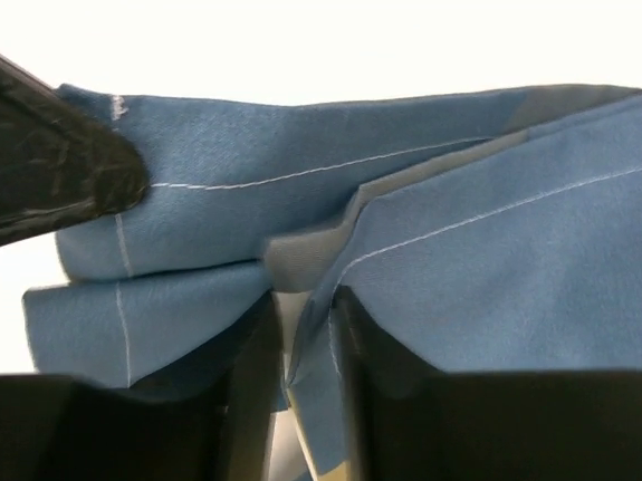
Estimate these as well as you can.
**Question:** What's the camera depth reading for the spot at pixel column 298, row 247?
**Answer:** 13.0 centimetres

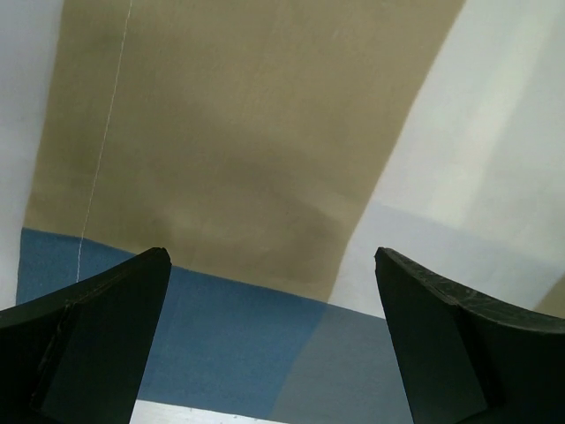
**Question:** What's the camera depth reading for the spot at pixel column 421, row 86?
**Answer:** 15.1 centimetres

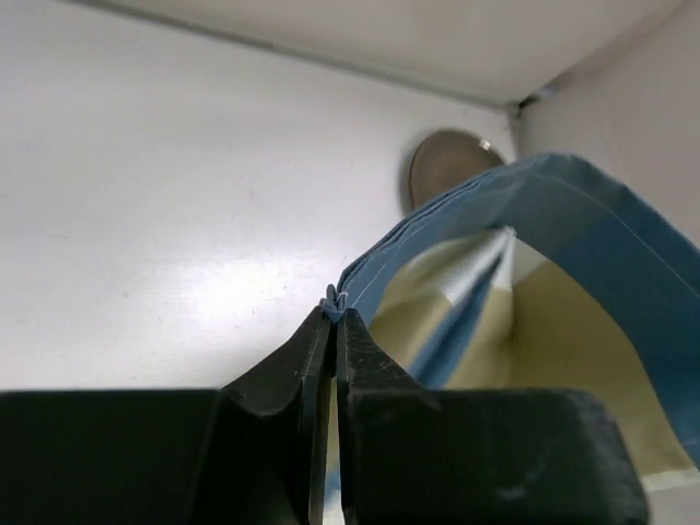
**Question:** What's the camera depth reading for the spot at pixel column 160, row 34?
**Answer:** 51.2 centimetres

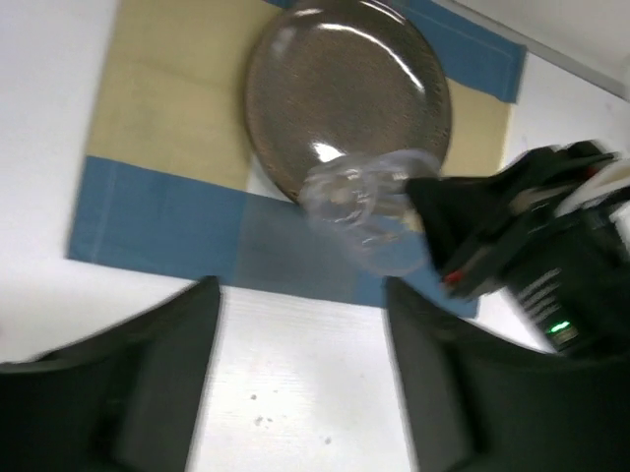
**Question:** What's the camera depth reading for the spot at pixel column 578, row 156?
**Answer:** 18.4 centimetres

